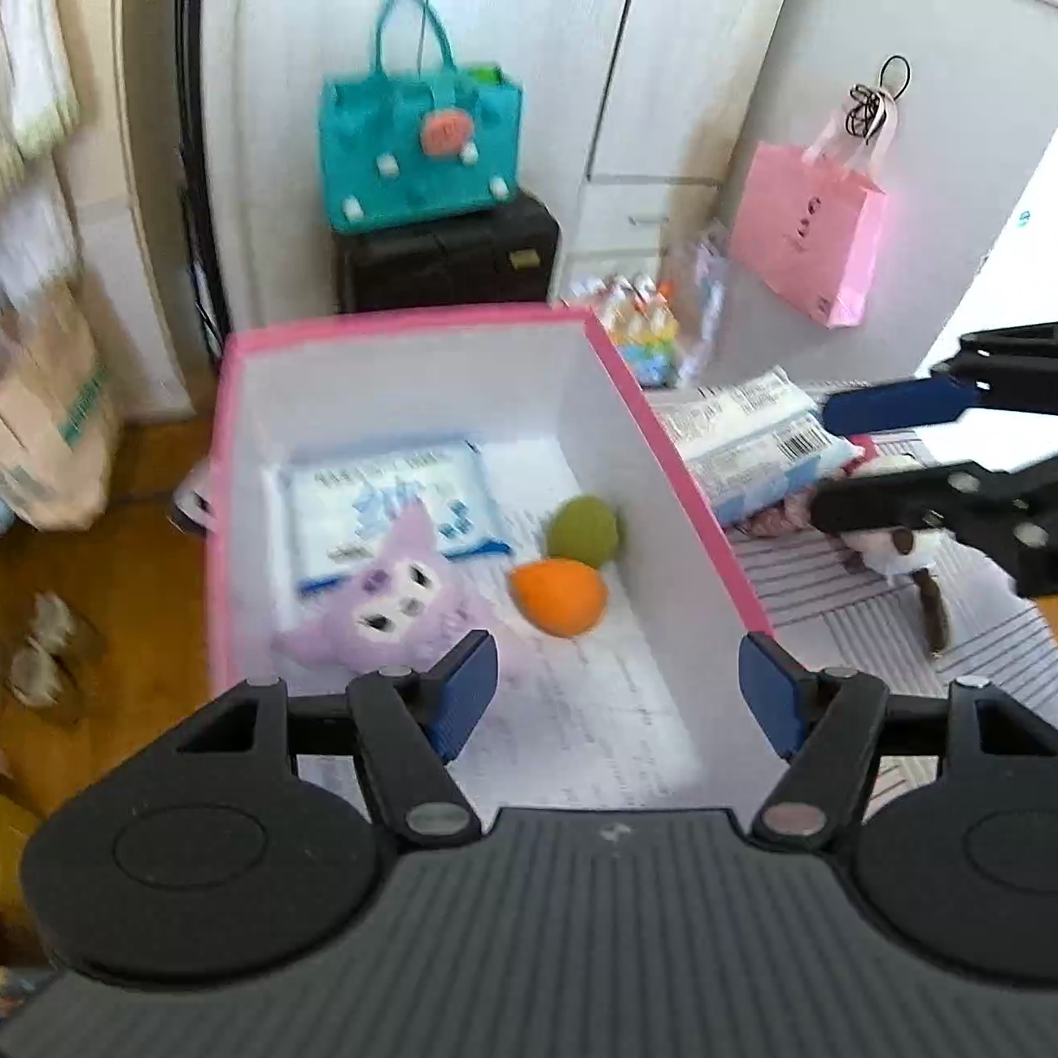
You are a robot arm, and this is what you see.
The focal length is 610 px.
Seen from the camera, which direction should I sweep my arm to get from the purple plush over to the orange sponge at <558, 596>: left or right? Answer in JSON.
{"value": "right"}

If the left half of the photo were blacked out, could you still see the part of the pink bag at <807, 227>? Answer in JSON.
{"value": "yes"}

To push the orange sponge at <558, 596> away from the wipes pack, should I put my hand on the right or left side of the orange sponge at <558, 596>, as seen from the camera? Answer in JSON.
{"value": "left"}

